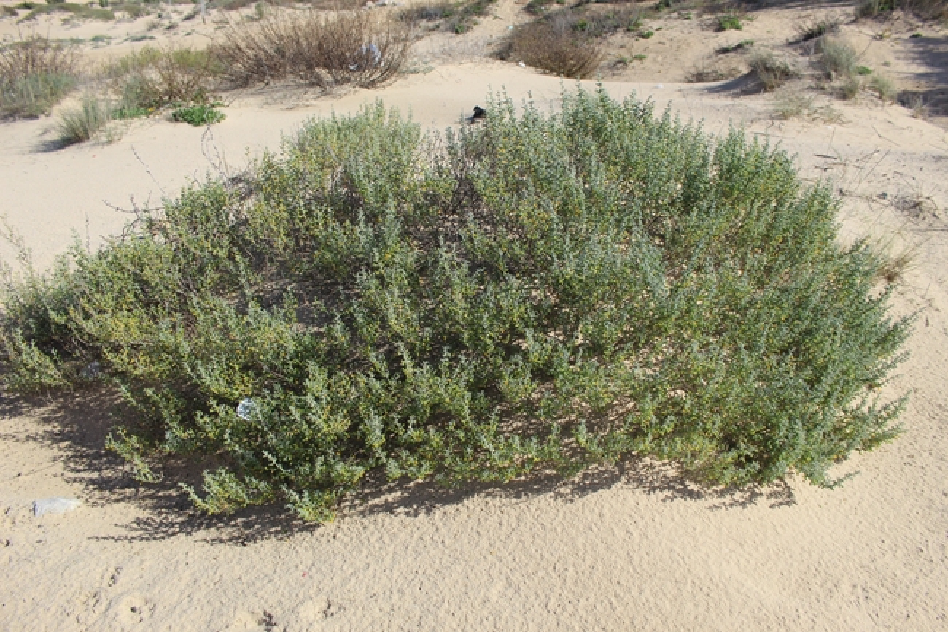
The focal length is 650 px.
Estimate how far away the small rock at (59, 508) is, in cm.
362.5
